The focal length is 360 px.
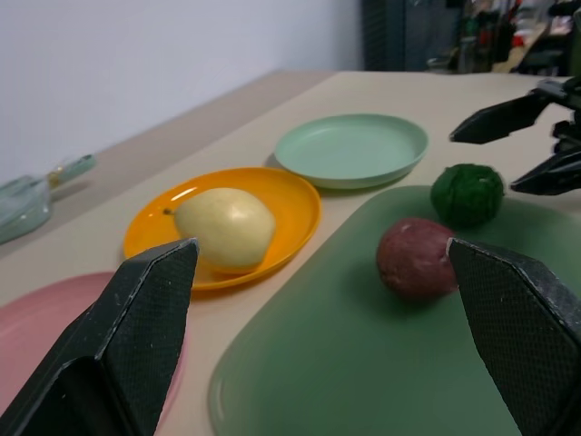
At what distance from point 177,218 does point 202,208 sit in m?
0.026

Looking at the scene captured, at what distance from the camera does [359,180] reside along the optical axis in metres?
0.380

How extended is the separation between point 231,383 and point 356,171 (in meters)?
0.280

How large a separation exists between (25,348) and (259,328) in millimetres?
178

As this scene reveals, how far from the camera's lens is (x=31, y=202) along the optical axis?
0.450m

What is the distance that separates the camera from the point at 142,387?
6.7 cm

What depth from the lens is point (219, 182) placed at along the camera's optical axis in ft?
1.418

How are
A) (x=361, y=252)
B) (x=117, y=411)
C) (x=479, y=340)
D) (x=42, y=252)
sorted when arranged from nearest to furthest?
(x=117, y=411) → (x=479, y=340) → (x=361, y=252) → (x=42, y=252)

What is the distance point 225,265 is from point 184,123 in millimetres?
494

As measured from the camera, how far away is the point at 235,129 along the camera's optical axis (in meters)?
0.618

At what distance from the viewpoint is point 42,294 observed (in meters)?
0.296

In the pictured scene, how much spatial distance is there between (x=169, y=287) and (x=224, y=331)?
0.197 meters

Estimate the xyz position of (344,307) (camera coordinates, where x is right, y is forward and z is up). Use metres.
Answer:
(0.040, 0.264, -0.064)

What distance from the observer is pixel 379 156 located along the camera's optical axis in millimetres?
448

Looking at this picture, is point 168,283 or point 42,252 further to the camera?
point 42,252

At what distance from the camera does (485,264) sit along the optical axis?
0.271ft

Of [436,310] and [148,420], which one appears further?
[436,310]

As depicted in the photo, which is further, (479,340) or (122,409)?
(479,340)

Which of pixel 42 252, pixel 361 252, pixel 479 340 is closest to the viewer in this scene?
pixel 479 340

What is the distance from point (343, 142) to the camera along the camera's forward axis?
19.42 inches

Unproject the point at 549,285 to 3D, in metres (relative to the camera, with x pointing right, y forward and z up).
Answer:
(0.049, 0.067, -0.012)

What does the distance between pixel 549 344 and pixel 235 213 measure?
24.3 centimetres

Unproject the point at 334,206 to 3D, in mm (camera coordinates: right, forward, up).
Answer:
(46, 379, 14)
